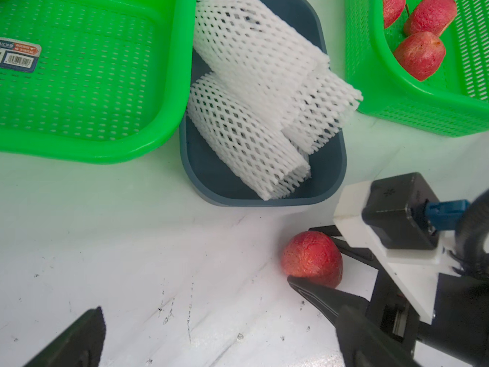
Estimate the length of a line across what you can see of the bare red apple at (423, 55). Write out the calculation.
True span ~ 5.6 cm
Edges: (406, 38), (437, 69)
Span in the image = sqrt((437 - 406)**2 + (69 - 38)**2) = 44 px
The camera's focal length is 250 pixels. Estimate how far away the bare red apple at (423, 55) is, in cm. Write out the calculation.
Depth = focal length * true span / span in the image = 250 * 5.6 / 44 = 31.8 cm
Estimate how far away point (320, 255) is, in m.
0.215
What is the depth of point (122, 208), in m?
0.249
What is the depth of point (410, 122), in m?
0.329
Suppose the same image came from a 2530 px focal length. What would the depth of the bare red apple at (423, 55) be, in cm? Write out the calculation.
Depth = focal length * true span / span in the image = 2530 * 5.6 / 44 = 322.0 cm
